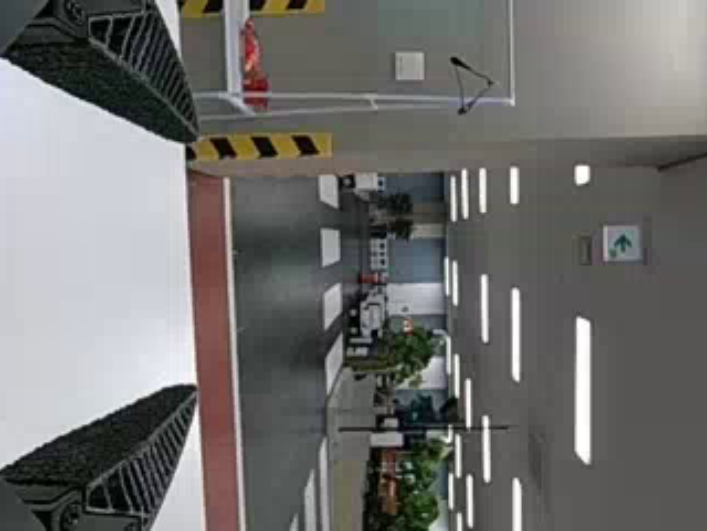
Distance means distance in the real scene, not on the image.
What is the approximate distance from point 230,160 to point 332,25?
816 mm

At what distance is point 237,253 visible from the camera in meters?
3.468

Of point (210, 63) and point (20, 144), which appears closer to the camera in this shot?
point (20, 144)

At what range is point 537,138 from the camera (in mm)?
2058

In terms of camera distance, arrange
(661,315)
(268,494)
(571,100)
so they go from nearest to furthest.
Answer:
(571,100) < (661,315) < (268,494)

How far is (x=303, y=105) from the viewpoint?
6.972 ft

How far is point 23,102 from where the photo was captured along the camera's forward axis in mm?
399

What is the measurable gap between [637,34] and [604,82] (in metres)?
0.249

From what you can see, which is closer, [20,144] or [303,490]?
[20,144]

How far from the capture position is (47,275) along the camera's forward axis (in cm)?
42.1

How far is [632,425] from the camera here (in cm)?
319.3

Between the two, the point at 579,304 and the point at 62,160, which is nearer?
the point at 62,160

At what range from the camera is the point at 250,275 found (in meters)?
3.749

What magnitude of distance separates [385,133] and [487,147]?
0.477 meters

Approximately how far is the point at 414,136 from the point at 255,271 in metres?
2.085

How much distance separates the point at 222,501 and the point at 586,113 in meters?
3.040

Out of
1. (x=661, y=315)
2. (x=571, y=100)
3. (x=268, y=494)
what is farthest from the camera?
(x=268, y=494)

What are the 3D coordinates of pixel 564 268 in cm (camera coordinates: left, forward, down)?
(-206.1, 452.5, 3.3)

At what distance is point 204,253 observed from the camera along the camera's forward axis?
9.592ft

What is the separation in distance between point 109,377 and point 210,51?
2.034 metres

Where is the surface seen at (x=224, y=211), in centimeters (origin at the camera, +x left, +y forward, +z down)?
(83.8, 319.8, -35.5)

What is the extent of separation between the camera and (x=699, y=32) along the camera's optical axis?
1.950 metres

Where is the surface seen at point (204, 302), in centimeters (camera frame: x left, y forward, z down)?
(88.2, 292.5, 21.8)
